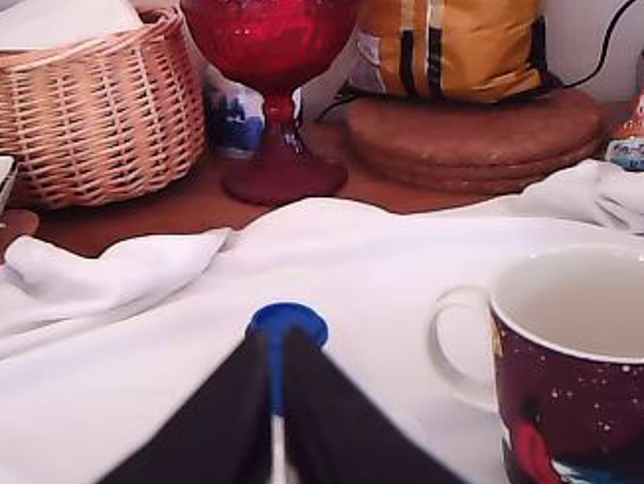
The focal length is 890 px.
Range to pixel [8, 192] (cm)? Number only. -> 57.4
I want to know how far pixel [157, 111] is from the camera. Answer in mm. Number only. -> 632
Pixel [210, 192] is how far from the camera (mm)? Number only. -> 656
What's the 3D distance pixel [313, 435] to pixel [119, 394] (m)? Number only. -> 0.344
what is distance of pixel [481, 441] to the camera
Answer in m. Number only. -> 0.377
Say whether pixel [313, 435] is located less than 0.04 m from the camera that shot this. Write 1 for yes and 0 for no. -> 0
